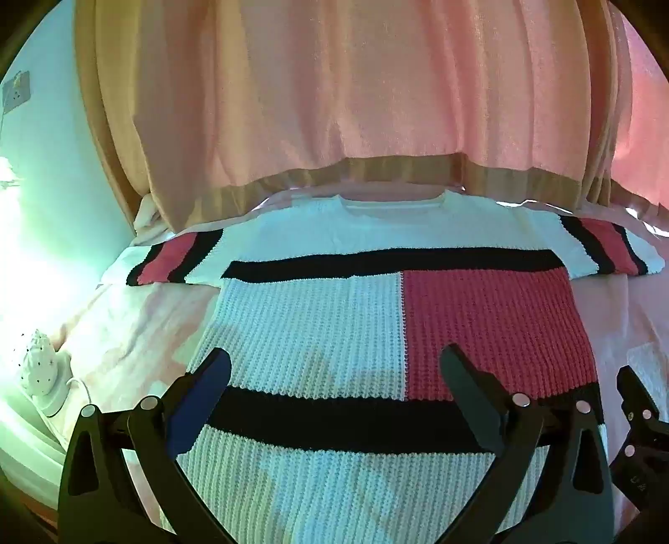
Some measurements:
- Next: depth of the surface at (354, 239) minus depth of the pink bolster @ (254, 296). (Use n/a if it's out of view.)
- n/a
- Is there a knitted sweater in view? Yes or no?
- yes
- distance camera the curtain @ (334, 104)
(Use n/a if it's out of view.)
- 35.2 cm
